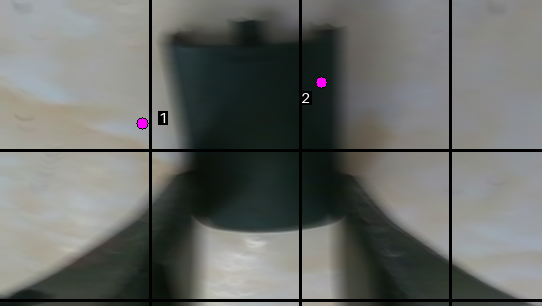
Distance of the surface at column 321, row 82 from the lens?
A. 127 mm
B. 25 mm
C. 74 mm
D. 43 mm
A
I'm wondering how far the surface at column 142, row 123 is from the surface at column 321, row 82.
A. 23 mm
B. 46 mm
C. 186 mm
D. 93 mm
B
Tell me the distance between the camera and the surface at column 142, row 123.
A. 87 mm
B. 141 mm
B
